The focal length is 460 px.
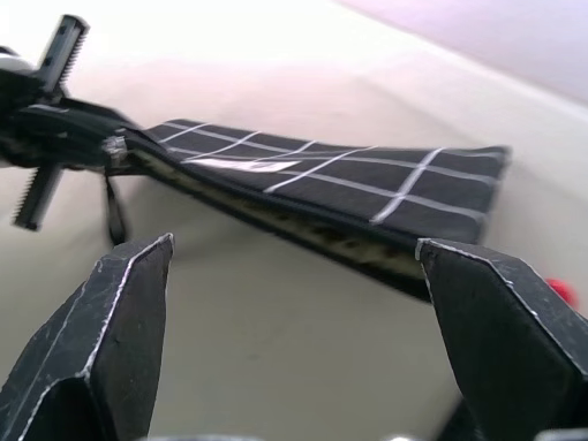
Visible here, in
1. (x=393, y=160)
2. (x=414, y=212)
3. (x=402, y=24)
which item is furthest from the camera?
(x=402, y=24)

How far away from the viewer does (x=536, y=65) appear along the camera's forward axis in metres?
0.265

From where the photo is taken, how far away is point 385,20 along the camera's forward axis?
318mm

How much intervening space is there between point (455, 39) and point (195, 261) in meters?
0.214

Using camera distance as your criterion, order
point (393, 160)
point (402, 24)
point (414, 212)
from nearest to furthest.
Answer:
point (414, 212)
point (393, 160)
point (402, 24)

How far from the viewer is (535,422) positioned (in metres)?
0.068

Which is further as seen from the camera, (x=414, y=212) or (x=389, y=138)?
(x=389, y=138)

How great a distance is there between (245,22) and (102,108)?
179mm

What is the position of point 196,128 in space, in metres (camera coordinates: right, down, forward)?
(-0.062, -0.058, 0.283)

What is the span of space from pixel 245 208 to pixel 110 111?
0.091 metres

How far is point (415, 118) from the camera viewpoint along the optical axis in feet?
0.857

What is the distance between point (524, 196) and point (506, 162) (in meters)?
0.020

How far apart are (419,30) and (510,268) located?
0.880 ft

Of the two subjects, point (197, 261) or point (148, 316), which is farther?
point (197, 261)

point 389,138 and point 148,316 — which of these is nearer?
point 148,316

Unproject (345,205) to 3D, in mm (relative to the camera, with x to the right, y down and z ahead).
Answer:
(19, -6, 170)

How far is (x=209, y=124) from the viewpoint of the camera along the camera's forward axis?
0.942ft

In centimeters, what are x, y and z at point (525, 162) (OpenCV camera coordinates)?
(11.3, -2.8, 23.0)

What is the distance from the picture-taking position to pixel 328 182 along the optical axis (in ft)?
0.623

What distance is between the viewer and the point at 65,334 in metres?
0.061

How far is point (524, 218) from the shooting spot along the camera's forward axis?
8.40 inches

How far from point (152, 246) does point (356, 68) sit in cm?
24.6

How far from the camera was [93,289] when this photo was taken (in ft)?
0.226
